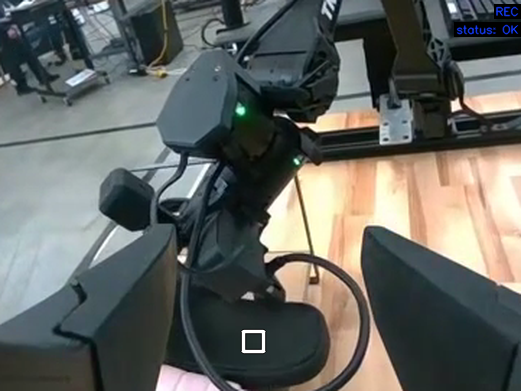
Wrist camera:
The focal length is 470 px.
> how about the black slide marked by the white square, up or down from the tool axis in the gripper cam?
down
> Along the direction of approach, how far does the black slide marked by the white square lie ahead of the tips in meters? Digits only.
0.246
